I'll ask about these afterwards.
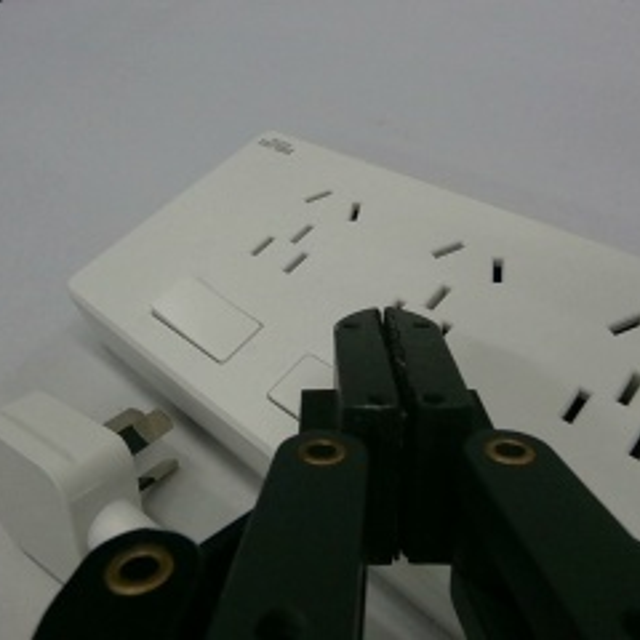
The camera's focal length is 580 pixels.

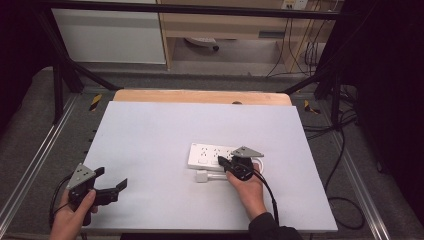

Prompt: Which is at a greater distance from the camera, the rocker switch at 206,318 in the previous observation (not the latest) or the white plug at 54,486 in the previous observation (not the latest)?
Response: The rocker switch.

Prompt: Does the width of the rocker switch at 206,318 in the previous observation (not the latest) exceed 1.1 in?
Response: No.

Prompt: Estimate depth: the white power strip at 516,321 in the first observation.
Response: 4.9 in.

